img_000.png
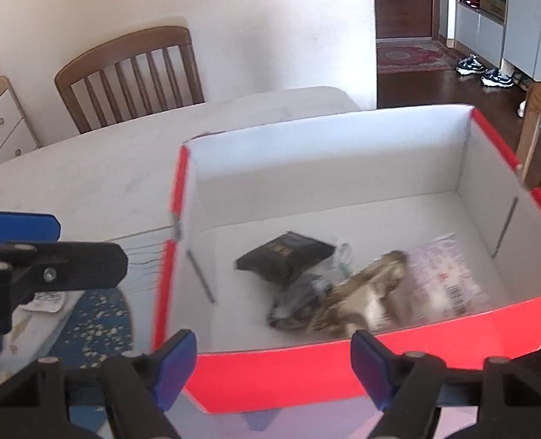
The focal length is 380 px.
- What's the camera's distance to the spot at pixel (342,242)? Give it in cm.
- Around 36.0 cm
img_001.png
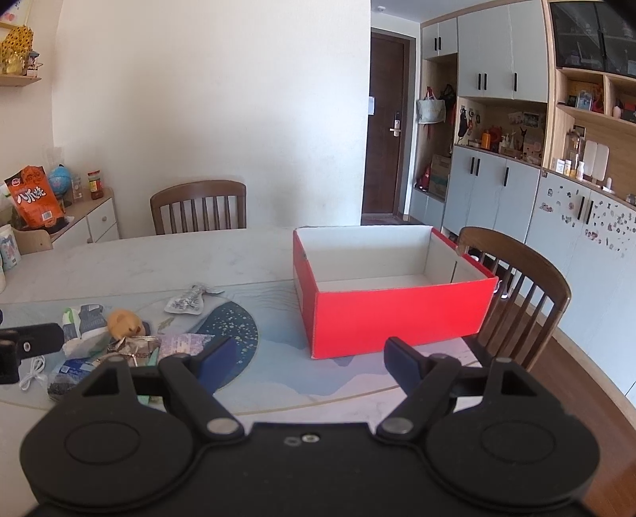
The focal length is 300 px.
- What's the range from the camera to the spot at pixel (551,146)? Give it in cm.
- Around 133.6 cm
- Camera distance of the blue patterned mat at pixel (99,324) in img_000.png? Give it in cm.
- Around 33.9 cm
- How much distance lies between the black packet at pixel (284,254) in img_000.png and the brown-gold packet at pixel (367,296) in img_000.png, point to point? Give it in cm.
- Around 8.2 cm
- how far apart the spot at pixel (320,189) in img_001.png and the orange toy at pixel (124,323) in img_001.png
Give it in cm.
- Around 125.4 cm
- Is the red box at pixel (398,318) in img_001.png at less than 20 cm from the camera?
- No
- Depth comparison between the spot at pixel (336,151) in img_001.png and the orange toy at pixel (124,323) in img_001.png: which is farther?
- The spot at pixel (336,151) in img_001.png
